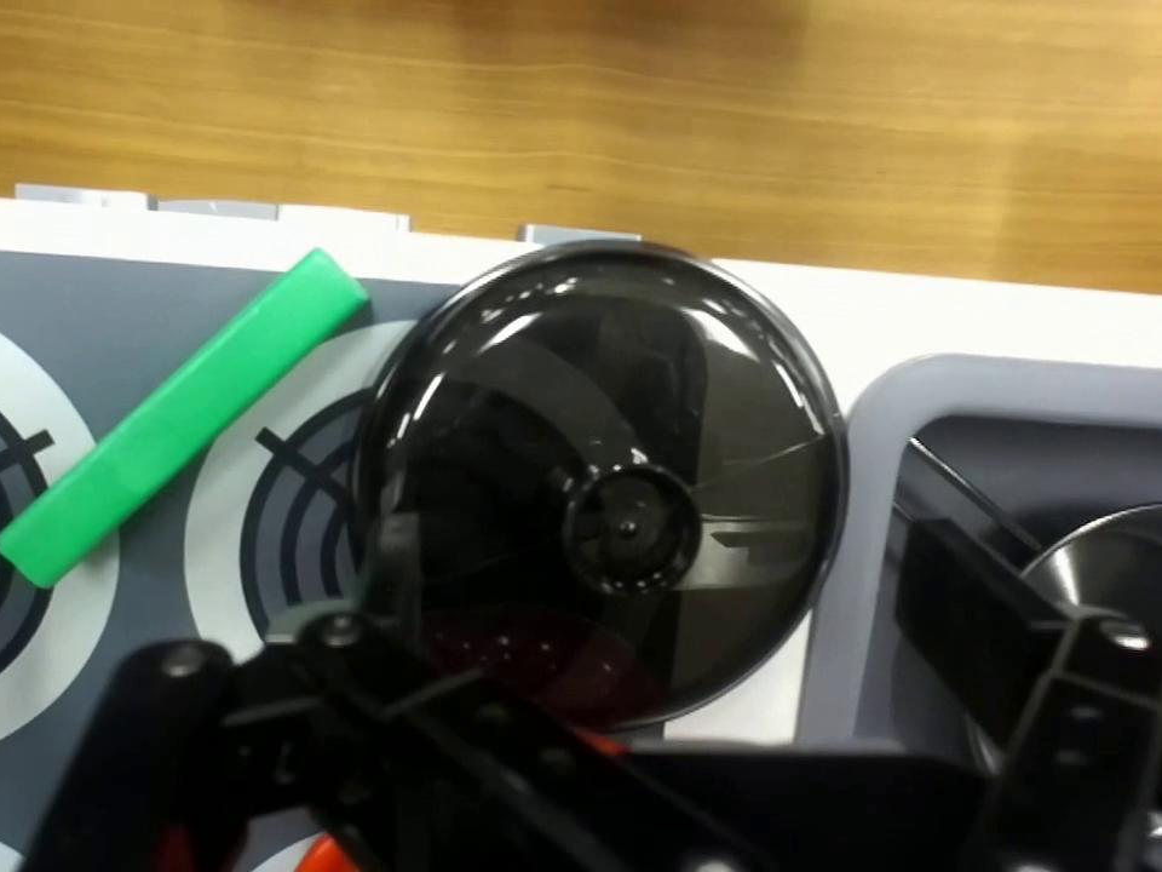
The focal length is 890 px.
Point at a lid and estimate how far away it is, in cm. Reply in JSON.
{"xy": [603, 425], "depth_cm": 20.9}
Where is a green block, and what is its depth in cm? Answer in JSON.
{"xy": [312, 298], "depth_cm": 18.9}
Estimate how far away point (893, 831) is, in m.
0.085
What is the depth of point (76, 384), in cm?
20.5
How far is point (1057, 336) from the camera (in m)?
0.225
